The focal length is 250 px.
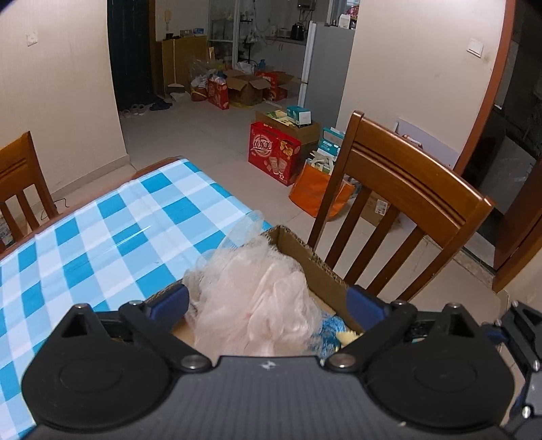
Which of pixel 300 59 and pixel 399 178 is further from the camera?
pixel 300 59

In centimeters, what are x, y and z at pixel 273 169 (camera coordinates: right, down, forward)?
(3.5, -42.0, 178.0)

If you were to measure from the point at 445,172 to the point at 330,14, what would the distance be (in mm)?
2387

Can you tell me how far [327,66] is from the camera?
1.639m

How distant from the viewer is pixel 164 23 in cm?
244.5

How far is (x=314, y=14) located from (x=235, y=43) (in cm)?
179.1

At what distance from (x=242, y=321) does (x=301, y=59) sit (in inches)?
169.21

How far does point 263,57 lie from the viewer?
3.719 metres

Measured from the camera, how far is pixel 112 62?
236.7 centimetres

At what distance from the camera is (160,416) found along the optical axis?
36 millimetres

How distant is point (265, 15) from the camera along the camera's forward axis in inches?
128.54

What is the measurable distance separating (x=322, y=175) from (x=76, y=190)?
1.870 m

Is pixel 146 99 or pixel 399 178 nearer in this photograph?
pixel 399 178

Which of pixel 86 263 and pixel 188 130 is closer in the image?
pixel 86 263

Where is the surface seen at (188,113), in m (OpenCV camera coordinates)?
(-0.920, -1.314, 2.609)

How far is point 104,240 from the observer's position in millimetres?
377

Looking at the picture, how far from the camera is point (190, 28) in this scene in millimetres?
2711
